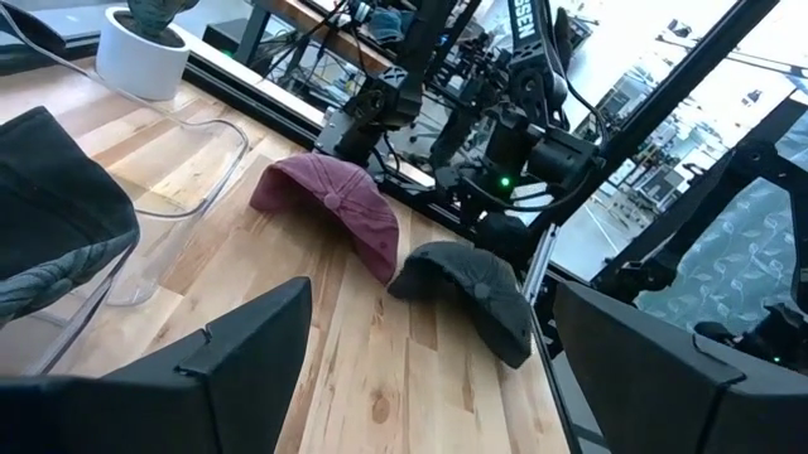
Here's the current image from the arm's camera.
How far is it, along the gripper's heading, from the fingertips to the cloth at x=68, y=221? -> 12.2 centimeters
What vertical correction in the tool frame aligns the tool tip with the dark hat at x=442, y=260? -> down: 14.3 centimeters
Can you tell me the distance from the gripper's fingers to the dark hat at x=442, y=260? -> 37.6 centimeters
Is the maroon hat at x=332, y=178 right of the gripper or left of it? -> left
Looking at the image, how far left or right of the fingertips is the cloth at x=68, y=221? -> left: 20.4 centimeters
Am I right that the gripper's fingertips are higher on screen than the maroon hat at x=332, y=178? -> no
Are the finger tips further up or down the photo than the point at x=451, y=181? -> down
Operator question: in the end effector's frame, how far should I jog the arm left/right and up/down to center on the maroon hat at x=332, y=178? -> left: 9.4 centimeters and down: 4.5 centimeters
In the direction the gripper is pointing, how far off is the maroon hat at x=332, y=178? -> 34.7 centimeters
